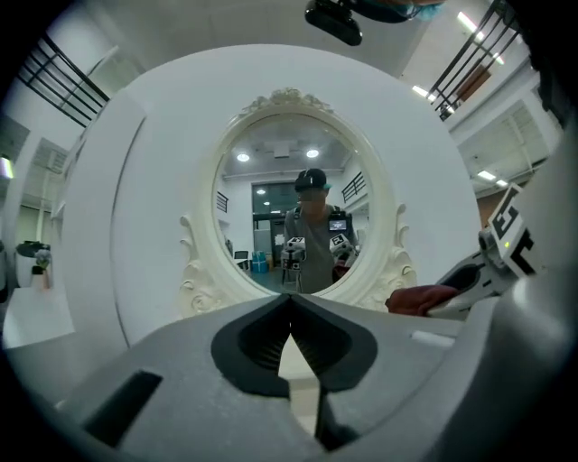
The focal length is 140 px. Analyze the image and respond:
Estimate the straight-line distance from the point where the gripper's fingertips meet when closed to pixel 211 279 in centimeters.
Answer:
27.3

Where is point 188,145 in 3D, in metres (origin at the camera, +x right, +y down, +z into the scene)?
(-0.342, -0.282, 0.358)

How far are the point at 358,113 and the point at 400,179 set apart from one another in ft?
0.932

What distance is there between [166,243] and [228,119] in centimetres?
44.5

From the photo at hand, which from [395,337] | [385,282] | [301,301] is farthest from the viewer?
[385,282]

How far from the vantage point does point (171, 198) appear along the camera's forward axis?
1.119 feet

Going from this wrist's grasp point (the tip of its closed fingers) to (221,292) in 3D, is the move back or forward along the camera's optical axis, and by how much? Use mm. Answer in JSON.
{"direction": "forward", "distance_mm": 178}

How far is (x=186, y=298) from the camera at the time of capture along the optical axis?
0.924 ft

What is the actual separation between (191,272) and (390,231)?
1.716 feet

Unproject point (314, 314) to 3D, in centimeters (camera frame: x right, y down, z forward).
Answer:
(1.5, 5.0, 7.0)

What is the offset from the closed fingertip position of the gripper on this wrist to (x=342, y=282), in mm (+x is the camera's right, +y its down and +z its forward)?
(124, 80, 196)

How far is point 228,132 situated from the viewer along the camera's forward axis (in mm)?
350

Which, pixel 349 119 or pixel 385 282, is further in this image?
pixel 349 119

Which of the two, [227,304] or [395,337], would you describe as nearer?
[395,337]

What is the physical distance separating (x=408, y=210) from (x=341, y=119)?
13.84 inches

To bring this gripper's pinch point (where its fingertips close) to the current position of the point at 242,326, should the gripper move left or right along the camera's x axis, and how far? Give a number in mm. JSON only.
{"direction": "left", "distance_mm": 31}

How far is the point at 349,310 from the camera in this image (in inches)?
2.69

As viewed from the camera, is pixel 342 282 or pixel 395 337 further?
pixel 342 282

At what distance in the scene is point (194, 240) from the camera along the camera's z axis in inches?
11.94

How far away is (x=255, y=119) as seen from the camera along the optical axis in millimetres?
347

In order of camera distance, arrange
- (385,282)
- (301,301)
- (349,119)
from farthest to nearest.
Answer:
(349,119), (385,282), (301,301)

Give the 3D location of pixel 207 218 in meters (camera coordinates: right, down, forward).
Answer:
(-0.211, -0.025, 0.321)

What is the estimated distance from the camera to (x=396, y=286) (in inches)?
10.88

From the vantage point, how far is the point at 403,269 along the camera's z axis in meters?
0.287

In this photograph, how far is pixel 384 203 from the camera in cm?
31.8

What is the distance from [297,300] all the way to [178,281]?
16.09 inches

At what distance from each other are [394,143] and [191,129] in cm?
73.2
